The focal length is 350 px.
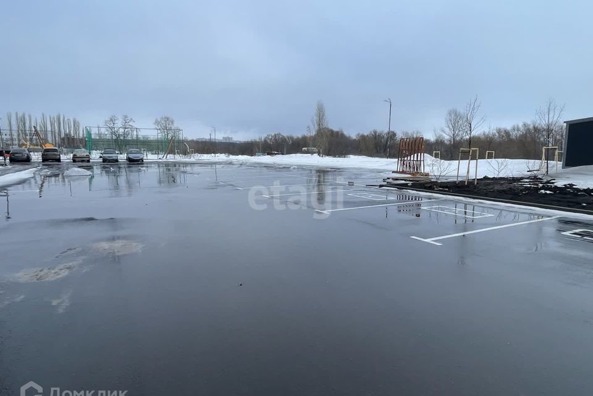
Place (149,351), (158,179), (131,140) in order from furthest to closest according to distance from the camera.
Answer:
(131,140) → (158,179) → (149,351)

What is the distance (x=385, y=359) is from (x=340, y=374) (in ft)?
1.59

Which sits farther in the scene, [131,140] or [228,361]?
[131,140]

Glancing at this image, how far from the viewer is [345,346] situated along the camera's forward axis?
3.40 meters

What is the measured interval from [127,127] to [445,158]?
54.2 metres

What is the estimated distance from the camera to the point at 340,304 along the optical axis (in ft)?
14.2

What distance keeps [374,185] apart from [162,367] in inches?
632

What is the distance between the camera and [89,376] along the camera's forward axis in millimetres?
2934

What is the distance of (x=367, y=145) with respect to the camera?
7688 centimetres

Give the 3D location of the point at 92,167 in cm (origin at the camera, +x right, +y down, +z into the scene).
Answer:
(-1769, -260, 3019)

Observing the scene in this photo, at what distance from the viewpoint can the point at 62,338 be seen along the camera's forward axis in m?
3.49

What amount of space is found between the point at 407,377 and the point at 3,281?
5.45 meters

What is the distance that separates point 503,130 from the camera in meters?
60.9

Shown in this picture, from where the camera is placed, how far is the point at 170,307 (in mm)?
4168

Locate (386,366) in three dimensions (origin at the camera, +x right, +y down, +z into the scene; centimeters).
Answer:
(80, 150, 310)

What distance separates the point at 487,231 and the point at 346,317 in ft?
19.0

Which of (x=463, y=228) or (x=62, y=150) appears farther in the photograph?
(x=62, y=150)

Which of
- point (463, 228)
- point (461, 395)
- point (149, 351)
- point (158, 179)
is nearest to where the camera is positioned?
point (461, 395)

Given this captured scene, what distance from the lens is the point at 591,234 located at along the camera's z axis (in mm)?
7938

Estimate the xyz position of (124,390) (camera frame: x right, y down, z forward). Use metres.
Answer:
(-1.38, 1.54, 2.79)

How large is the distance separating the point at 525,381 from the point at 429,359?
29.7 inches

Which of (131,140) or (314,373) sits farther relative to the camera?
(131,140)

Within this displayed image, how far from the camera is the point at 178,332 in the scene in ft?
11.9
